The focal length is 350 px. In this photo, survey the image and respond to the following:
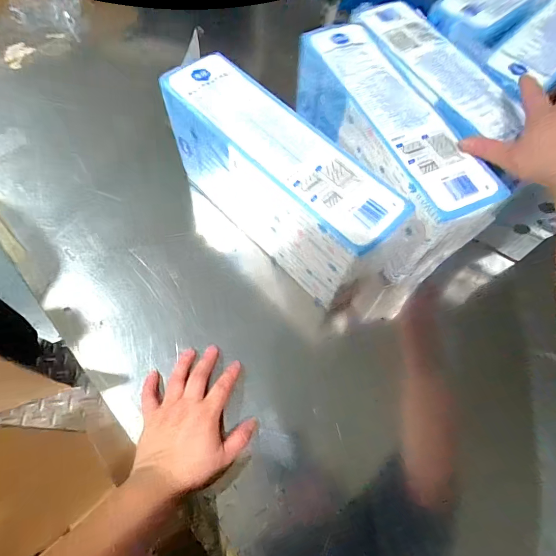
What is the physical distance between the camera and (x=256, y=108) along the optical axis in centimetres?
38.9

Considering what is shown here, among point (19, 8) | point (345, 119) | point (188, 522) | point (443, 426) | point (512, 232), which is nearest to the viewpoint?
point (188, 522)

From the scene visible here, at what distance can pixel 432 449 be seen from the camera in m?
0.575

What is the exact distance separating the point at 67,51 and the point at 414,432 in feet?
3.087

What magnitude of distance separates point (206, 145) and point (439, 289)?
1.598ft

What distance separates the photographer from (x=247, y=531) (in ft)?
1.168

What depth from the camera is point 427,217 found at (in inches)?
14.12

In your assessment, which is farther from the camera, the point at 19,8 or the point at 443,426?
the point at 19,8

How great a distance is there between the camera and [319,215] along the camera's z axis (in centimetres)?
33.8

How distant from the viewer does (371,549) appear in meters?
0.360

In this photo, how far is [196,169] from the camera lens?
48.6 centimetres

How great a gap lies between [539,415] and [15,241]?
696mm

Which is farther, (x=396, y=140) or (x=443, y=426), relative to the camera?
(x=443, y=426)

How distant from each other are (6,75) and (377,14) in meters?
0.630

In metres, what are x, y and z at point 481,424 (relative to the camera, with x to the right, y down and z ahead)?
(0.288, 0.207, 0.494)

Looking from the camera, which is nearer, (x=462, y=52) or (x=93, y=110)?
(x=462, y=52)

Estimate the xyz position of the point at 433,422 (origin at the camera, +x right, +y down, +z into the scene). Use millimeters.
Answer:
(256, 238, 576)

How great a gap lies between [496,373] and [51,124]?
77.8 cm

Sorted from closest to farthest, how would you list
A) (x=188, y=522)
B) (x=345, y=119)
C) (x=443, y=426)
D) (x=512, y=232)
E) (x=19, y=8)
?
(x=188, y=522)
(x=345, y=119)
(x=512, y=232)
(x=443, y=426)
(x=19, y=8)

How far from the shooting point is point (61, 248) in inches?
18.94

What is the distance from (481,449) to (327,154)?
46.0 cm

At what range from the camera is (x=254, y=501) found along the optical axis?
366 mm

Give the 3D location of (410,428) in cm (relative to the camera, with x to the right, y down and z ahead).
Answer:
(23.5, 26.6, 61.8)
